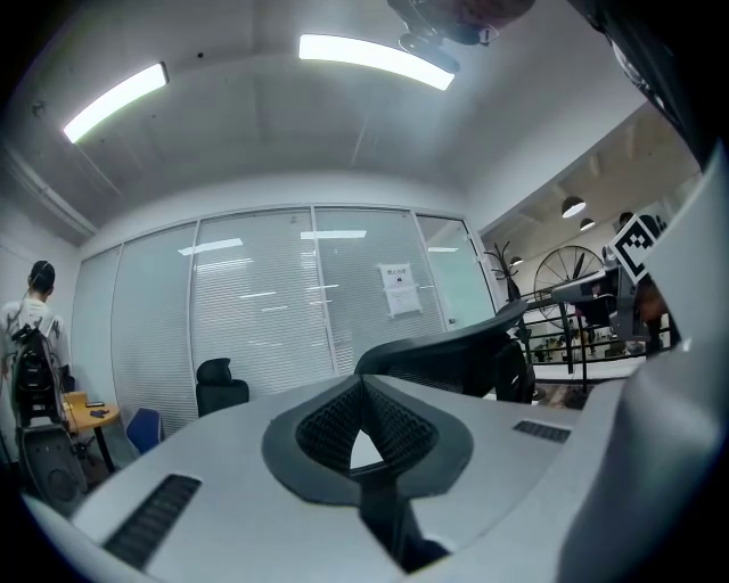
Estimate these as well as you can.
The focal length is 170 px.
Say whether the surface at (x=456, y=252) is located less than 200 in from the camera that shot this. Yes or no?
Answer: Yes.
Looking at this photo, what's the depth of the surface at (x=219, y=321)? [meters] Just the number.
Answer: 1.044
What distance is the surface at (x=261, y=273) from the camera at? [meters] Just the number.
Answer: 1.219
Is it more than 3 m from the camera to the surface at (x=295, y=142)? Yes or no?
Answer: No.
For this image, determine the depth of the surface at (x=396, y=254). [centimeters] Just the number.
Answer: 157.1
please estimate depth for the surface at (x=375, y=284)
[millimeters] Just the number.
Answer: 1438
